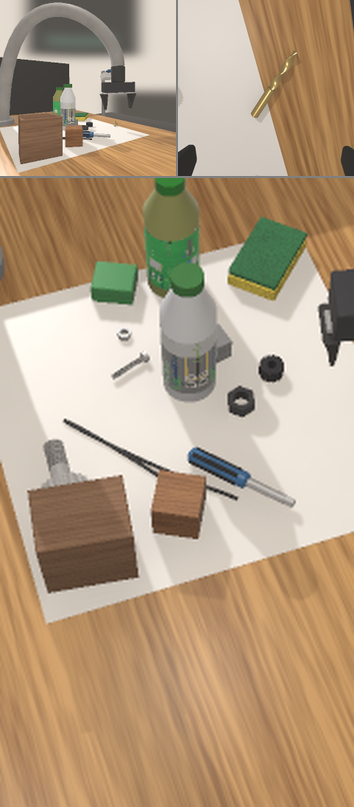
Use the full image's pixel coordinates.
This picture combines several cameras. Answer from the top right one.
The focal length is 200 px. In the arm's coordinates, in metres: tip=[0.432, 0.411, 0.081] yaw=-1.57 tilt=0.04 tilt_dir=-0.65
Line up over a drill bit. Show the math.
Drill bit: at (273, 86)
Where the gripper would land: (268, 112)
Error right in the picture: about 0.004 m
Error up in the picture: about 0.031 m
Picture right, in the arm's axes = (cos(yaw), sin(yaw)) = (cos(-1.57), sin(-1.57)) = (0.001, -1.000)
Picture up, in the arm's axes = (-sin(yaw), cos(yaw)) = (1.000, 0.001)
Move = error right * picture right + error up * picture up = 0.004 * (0.001, -1.000) + 0.031 * (1.000, 0.001) = (0.031, -0.004) m
Target = tip + move = (0.432, 0.411) + (0.031, -0.004) = (0.463, 0.407) m
Distance to move = sqrt(0.031^2 + (-0.004)^2) = 0.031 m
Lined up already (within 0.02 m)? 0.031 >= 0.02, so no
